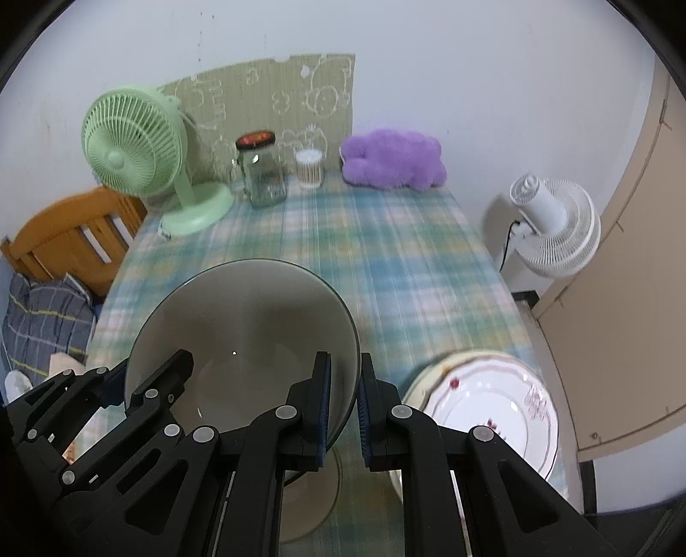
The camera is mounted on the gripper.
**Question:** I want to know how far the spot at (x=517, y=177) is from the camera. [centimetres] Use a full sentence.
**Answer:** Along the camera's viewing axis, the spot at (x=517, y=177) is 61.2 centimetres out.

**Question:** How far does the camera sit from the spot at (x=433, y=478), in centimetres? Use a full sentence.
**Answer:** In this image, the depth of the spot at (x=433, y=478) is roughly 4.7 centimetres.

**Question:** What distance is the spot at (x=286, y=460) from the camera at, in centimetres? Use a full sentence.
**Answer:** The spot at (x=286, y=460) is at a depth of 6.2 centimetres.

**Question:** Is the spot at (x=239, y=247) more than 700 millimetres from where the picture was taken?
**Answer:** No.

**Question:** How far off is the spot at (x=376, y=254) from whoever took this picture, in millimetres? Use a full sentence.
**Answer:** The distance from the camera to the spot at (x=376, y=254) is 405 millimetres.

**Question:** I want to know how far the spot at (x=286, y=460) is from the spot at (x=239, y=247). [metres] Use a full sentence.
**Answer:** The spot at (x=286, y=460) and the spot at (x=239, y=247) sit about 0.400 metres from each other.

